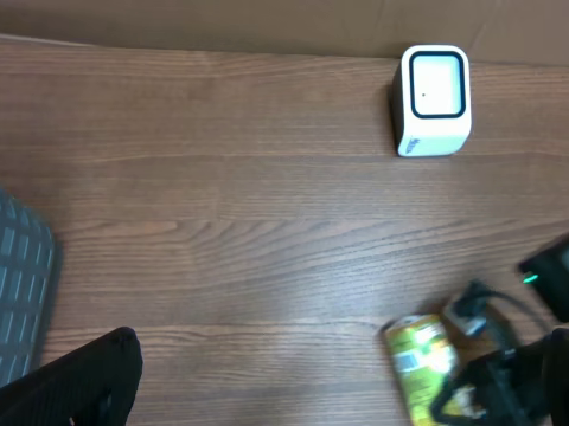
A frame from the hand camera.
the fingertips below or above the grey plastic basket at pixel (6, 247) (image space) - below
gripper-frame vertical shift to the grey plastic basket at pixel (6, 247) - down: 9.8 cm
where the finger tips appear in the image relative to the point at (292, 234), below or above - below
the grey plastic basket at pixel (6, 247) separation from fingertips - 36.7 cm
